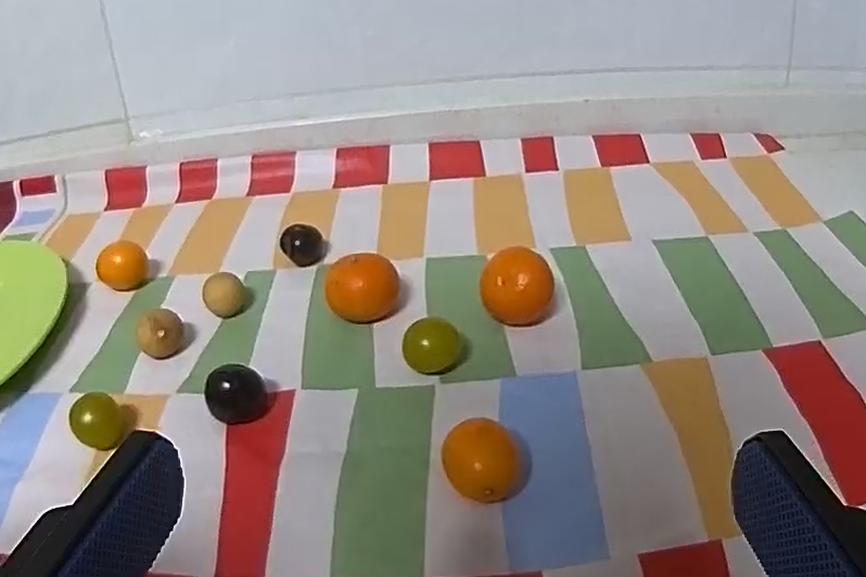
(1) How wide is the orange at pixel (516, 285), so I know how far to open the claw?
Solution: 3.9 centimetres.
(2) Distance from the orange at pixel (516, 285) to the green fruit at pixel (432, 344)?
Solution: 5.5 centimetres.
